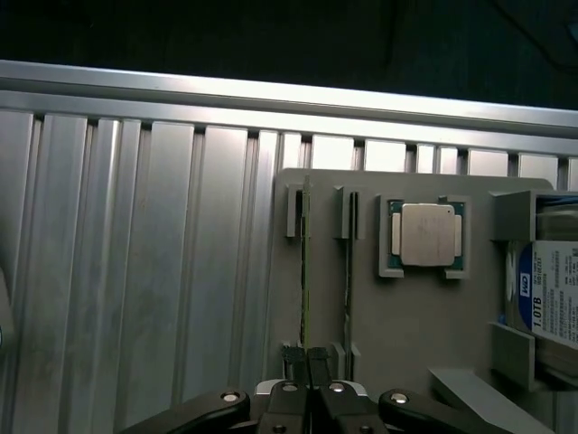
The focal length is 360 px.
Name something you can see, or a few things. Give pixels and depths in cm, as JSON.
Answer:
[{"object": "hard drive", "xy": [553, 298], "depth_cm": 20.6}, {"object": "CPU", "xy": [426, 235], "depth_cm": 24.2}]

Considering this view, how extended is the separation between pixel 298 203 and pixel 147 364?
158 millimetres

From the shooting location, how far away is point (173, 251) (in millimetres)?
258

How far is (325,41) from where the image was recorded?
1.13 m

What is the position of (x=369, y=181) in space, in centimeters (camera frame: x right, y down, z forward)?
(5.9, -2.9, 25.7)

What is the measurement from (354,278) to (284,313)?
55 millimetres

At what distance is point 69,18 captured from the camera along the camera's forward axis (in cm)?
108.1

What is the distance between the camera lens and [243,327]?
257mm

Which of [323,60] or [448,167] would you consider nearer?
[448,167]

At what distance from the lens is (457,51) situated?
1156 millimetres

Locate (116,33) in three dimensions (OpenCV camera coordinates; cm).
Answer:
(-53.0, -58.2, 108.9)

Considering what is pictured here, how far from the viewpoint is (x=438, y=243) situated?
0.793 feet

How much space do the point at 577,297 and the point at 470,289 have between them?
0.07 metres

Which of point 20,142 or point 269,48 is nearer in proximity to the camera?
point 20,142

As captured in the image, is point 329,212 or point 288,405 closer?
point 288,405

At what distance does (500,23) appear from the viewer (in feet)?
3.86

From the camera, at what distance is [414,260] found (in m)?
0.24

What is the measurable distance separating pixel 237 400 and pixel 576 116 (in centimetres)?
32.2
